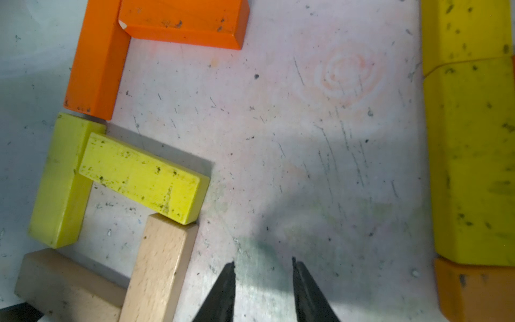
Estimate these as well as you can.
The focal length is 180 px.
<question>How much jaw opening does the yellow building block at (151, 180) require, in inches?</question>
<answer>Around 1.2 in, I'd say.</answer>
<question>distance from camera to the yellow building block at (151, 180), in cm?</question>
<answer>Its depth is about 11.8 cm.</answer>
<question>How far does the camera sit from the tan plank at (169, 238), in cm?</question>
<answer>11.4 cm.</answer>
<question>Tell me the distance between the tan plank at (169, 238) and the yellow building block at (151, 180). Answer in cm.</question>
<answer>Around 3.7 cm, point to point.</answer>
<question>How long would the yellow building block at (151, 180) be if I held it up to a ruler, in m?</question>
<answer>around 0.092 m</answer>
